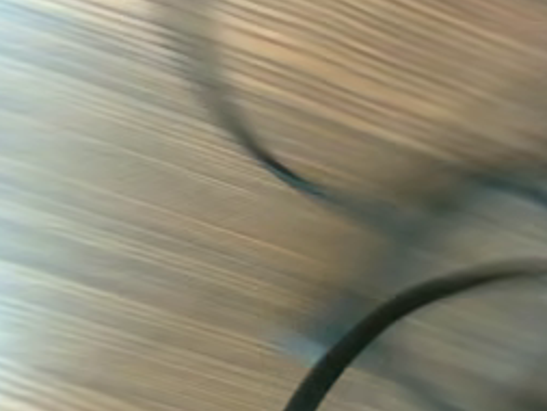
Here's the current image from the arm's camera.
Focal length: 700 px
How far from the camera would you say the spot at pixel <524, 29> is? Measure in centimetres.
21.9
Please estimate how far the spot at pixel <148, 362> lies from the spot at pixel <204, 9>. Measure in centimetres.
12.0
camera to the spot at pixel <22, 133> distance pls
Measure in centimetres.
22.7
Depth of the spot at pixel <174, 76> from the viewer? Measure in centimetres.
22.3
